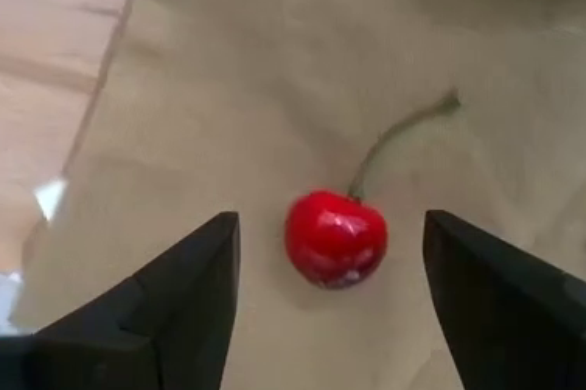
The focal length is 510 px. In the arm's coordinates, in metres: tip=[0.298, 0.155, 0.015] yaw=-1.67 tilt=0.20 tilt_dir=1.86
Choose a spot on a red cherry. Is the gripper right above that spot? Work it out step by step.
Red cherry: pixel (338, 238)
Going straight down, the gripper lands at: (343, 216)
Error right in the image ≈ -0.001 m
Error up in the image ≈ -0.004 m
Image right, in the arm's axes = (cos(yaw), sin(yaw)) = (cos(-1.67), sin(-1.67)) = (-0.099, -0.995)
Image up, in the arm's axes = (-sin(yaw), cos(yaw)) = (0.995, -0.099)
Move = error right · image right + error up · image up = -0.001 · (-0.099, -0.995) + (-0.004) · (0.995, -0.099) = (-0.004, 0.001) m
Target = tip + move = (0.298, 0.155) + (-0.004, 0.001) = (0.294, 0.156) m
Length of the move = √((-0.004)² + 0.001²) = 0.004 m
Lined up (within 0.02 m)? 0.004 < 0.02, so yes
